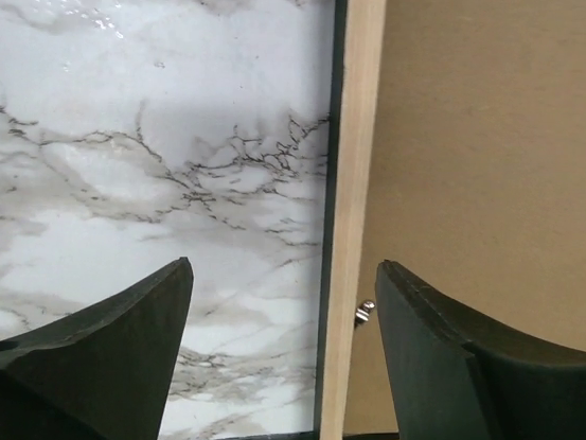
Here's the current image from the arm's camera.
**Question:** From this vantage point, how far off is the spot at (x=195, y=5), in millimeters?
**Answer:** Estimated at 160 mm.

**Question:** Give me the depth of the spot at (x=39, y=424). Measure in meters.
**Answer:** 0.063 m.

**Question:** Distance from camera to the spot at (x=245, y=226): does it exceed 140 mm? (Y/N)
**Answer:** Y

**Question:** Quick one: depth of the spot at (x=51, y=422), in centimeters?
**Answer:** Roughly 6.6 cm.

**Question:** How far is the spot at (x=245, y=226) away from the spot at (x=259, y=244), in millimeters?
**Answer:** Roughly 13 mm in a straight line.

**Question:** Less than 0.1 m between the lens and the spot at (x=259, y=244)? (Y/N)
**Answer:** N

